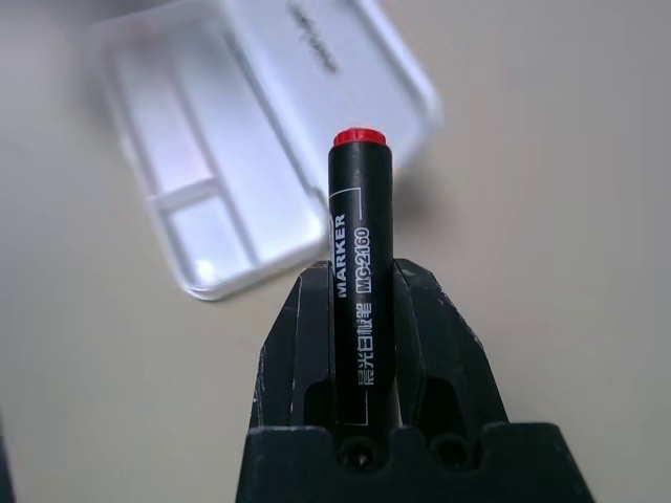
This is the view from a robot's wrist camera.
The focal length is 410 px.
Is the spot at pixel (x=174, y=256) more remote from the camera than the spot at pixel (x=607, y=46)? no
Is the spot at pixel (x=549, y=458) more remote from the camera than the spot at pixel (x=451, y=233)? no
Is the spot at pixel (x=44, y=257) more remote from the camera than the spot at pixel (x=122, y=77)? no
